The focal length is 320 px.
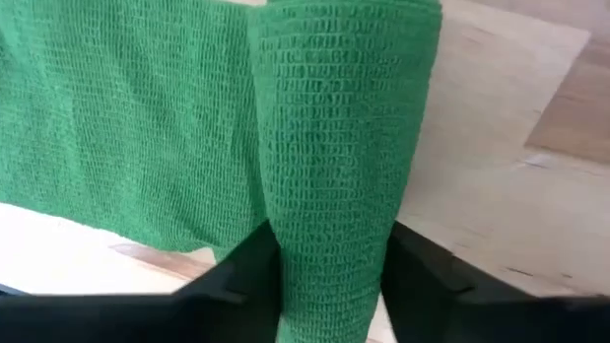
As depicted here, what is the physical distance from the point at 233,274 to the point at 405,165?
0.172ft

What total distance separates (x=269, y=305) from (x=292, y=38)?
5.6 cm

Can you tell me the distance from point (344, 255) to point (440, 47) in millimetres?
66

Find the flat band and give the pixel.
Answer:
(118, 124)

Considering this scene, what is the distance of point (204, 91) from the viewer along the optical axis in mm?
105

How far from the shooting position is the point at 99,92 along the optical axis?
114 mm

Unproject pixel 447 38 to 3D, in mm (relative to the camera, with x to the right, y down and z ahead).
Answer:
(41, -38, 92)

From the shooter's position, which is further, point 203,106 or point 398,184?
point 203,106

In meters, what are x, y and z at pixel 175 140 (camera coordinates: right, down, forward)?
(-0.047, -0.011, 0.116)

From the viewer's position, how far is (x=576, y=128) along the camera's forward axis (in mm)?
97

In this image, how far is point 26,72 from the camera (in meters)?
0.120

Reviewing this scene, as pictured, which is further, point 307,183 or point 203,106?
point 203,106

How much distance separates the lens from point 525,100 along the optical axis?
96mm

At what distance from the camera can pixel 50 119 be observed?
0.408 ft

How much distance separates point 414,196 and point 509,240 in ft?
0.131

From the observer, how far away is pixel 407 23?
0.070 metres

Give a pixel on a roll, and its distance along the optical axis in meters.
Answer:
(345, 144), 0.075 meters

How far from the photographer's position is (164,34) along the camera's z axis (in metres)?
0.104

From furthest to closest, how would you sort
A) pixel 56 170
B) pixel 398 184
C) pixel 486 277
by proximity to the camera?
pixel 56 170 > pixel 398 184 > pixel 486 277
